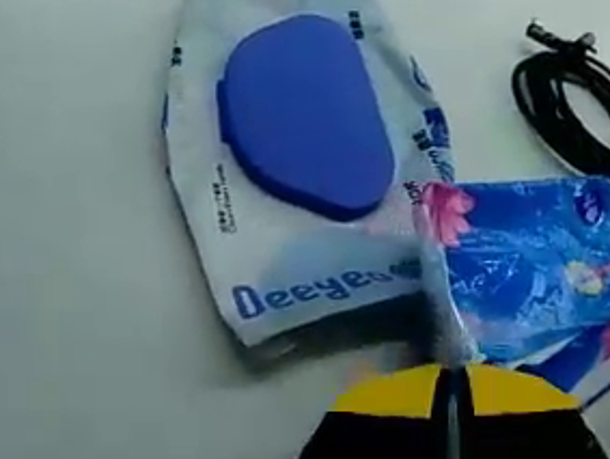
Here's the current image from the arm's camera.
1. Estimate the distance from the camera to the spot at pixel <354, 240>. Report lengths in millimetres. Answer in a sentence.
The camera is 180 millimeters from the spot at pixel <354, 240>.
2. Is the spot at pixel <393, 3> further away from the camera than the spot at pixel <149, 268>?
yep
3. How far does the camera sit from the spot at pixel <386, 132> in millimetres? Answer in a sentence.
The depth is 203 millimeters.
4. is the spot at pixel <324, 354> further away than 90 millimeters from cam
yep
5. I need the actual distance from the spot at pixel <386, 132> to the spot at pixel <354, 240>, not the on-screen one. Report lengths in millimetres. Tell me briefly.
Close to 56 millimeters.
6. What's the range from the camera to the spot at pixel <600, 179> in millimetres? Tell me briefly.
Looks like 172 millimeters.
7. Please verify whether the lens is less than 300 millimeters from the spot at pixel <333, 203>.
yep
